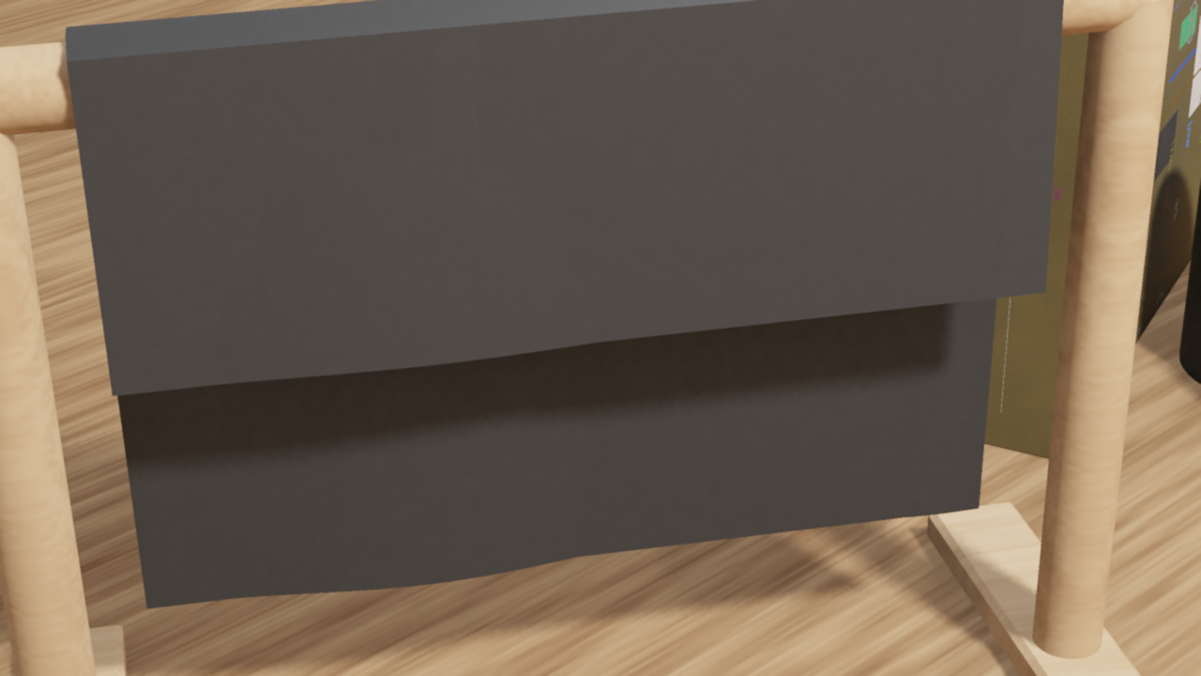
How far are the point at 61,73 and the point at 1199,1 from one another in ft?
1.594

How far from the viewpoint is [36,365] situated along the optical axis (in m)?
0.535

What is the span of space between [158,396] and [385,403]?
0.061 metres

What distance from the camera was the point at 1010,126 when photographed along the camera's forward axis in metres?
0.556

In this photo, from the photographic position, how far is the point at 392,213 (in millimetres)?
529

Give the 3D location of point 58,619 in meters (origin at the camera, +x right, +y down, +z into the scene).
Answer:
(-0.142, 0.074, 0.566)

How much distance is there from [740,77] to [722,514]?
0.151 metres

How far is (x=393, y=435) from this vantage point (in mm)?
591

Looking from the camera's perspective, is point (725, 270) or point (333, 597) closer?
point (725, 270)

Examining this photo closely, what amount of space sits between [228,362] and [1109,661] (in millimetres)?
284

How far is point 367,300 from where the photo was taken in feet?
1.762

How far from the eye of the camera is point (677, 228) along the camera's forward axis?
21.56 inches

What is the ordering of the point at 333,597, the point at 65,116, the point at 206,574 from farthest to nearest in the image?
1. the point at 333,597
2. the point at 206,574
3. the point at 65,116

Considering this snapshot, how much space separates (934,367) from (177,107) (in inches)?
9.24

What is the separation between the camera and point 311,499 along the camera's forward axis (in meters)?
0.598

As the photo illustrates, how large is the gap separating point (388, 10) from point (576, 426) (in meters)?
0.143

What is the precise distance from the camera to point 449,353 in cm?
54.7

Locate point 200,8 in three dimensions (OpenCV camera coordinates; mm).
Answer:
(-229, -189, 1235)

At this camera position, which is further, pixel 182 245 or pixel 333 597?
pixel 333 597

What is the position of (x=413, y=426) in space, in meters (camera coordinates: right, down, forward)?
(-0.051, 0.024, 0.591)

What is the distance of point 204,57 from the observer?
503mm

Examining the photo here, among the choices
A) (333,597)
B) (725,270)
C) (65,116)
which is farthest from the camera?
(333,597)
